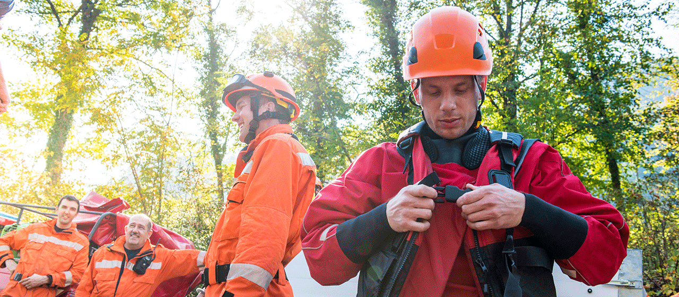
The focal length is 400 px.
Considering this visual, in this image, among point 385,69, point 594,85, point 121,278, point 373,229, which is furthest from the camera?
point 385,69

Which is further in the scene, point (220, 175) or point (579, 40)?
point (220, 175)

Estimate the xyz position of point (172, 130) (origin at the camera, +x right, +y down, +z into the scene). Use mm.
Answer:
(-6020, -641, 14445)

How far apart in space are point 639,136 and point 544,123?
3963mm

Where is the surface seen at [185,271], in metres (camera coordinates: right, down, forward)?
(-2.38, 1.89, 6.17)

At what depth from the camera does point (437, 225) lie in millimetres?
1305

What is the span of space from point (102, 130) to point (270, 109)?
12.7 meters

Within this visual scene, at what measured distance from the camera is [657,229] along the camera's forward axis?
8977 mm

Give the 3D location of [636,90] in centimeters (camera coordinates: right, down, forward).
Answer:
(922, -178, 1241)

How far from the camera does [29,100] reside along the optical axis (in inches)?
638

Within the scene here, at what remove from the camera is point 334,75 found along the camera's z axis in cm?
1330

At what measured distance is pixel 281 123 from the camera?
10.4 feet

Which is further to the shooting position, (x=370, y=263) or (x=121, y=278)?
(x=121, y=278)

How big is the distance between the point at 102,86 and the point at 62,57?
1471 millimetres

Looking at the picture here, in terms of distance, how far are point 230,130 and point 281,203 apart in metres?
14.5

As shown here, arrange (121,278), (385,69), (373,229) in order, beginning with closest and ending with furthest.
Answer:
1. (373,229)
2. (121,278)
3. (385,69)

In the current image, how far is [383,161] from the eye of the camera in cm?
153

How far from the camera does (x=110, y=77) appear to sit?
46.3 ft

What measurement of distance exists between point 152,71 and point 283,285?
16385mm

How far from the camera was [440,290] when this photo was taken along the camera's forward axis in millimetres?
1217

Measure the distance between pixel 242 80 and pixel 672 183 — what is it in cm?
1193

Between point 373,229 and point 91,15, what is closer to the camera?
point 373,229

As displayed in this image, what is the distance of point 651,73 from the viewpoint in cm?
1323
